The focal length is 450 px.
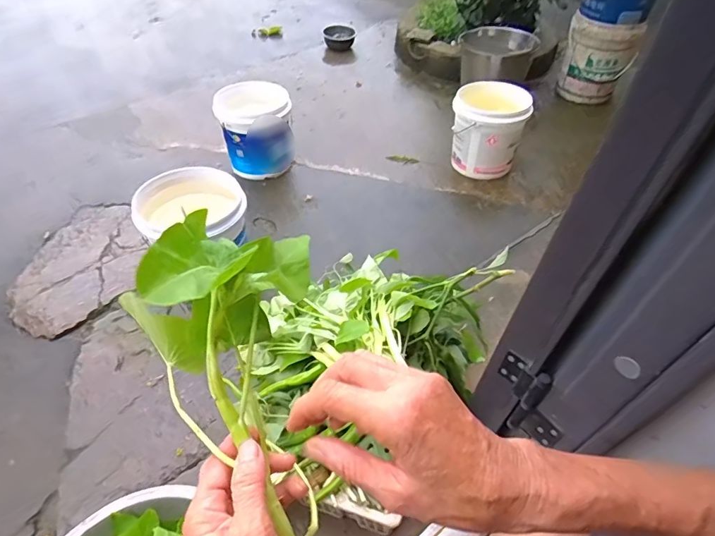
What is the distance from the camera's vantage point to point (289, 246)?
1.359 feet

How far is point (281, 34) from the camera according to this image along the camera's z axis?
2.475 m

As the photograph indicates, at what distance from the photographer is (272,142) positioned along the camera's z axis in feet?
5.128

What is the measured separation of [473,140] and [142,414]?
4.195 ft

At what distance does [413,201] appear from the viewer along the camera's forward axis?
1.593 meters

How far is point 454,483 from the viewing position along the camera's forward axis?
23.3cm

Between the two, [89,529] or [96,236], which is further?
[96,236]

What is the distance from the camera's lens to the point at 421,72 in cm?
218.0

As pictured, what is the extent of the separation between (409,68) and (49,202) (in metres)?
1.634

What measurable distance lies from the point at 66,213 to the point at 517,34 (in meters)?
1.757

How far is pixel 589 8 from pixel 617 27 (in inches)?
6.23

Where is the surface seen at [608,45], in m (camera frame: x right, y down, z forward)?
(0.965, -0.852, 1.777)

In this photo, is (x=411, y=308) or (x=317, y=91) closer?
(x=411, y=308)

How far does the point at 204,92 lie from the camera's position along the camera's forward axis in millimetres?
2050

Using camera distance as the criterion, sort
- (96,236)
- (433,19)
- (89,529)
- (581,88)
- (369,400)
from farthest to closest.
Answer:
(433,19) > (581,88) > (96,236) > (89,529) > (369,400)

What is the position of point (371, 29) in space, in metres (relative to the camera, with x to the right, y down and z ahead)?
(0.072, -1.205, 2.354)

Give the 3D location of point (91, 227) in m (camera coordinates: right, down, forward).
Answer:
(-0.837, -0.126, 1.437)

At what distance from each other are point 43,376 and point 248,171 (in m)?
0.900

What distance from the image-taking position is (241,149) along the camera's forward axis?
157.7 cm

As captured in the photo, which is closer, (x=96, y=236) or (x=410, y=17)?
(x=96, y=236)

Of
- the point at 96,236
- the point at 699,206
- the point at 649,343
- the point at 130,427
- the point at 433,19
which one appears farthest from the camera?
the point at 433,19

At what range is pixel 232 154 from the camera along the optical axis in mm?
1609
